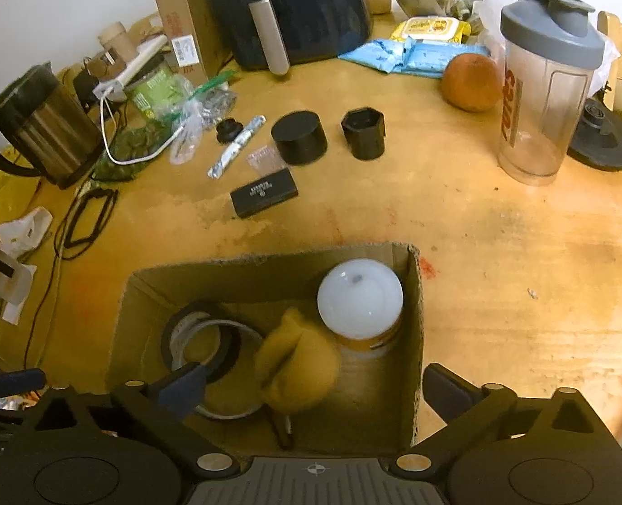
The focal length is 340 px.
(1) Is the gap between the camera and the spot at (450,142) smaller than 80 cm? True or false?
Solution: true
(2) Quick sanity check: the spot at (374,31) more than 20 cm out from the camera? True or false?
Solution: true
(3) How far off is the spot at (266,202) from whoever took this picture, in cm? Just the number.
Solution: 35.1
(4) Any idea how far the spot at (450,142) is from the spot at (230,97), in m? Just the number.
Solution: 0.363
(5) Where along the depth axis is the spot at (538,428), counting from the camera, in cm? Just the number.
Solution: 5.7
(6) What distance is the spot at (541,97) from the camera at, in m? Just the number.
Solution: 0.212
